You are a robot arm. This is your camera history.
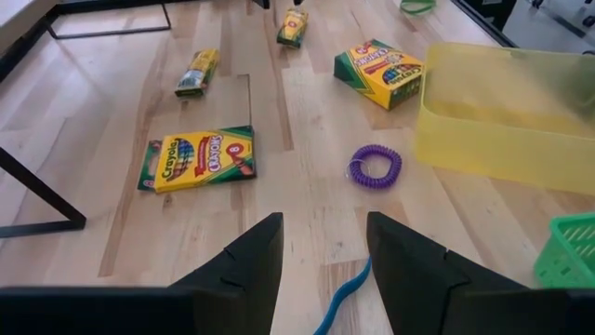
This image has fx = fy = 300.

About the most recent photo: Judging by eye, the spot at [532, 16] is 236.0 cm from the camera.
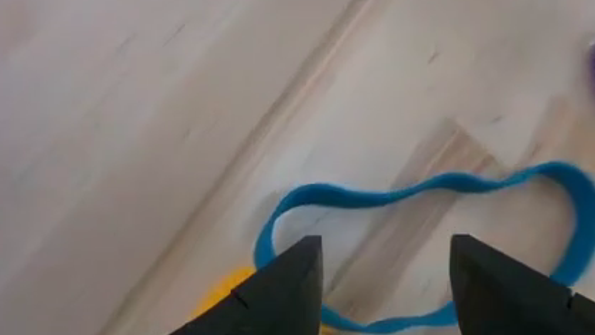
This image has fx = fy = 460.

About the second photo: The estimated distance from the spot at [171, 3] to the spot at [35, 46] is 4.6 cm.
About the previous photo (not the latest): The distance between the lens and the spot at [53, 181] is 31.1 cm.
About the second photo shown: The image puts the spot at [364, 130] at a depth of 18.3 cm.
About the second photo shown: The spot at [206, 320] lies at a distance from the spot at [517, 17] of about 20.4 cm.
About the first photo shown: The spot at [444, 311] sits 6.1 cm from the camera.
